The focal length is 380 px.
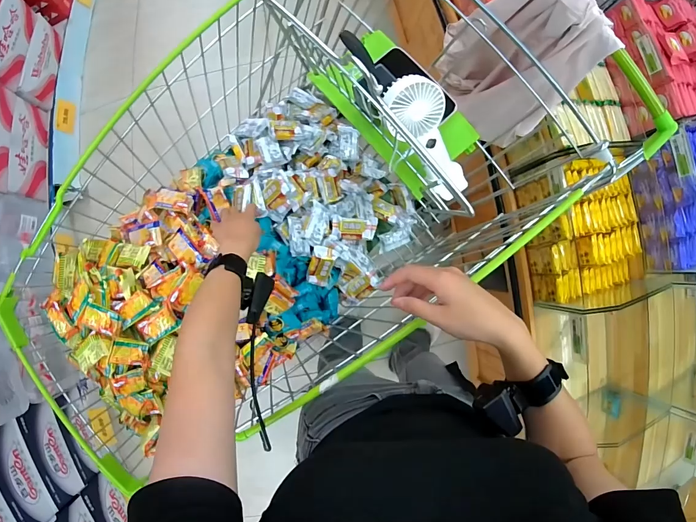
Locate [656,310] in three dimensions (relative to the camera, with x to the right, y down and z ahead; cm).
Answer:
(67.5, 11.0, 61.2)

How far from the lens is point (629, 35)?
19.70 inches

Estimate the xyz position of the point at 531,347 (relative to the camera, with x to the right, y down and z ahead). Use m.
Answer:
(0.174, 0.082, 0.321)

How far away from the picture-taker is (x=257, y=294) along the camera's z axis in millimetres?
486

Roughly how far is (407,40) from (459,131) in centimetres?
78.7

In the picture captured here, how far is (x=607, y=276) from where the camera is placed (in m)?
0.683

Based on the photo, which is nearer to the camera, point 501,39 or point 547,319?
point 501,39

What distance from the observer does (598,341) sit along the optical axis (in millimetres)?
786

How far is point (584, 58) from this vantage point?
40.4 centimetres

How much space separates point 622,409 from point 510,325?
73.7 cm

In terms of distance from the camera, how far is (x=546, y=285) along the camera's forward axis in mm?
706

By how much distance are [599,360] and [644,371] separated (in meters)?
0.144

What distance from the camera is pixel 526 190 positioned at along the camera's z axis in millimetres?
721

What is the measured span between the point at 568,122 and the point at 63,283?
0.955 meters

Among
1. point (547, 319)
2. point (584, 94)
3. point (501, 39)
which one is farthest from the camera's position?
point (547, 319)

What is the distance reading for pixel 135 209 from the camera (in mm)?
615

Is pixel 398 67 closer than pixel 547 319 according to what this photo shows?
Yes

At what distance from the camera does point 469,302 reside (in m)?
0.337

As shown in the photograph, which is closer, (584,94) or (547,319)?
(584,94)

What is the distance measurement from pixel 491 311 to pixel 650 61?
64.1 cm

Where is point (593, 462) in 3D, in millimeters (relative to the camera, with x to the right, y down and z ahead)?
(251, 207, 282)

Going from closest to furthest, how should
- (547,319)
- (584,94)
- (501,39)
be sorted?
(501,39) < (584,94) < (547,319)

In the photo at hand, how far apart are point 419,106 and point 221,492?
46.0cm
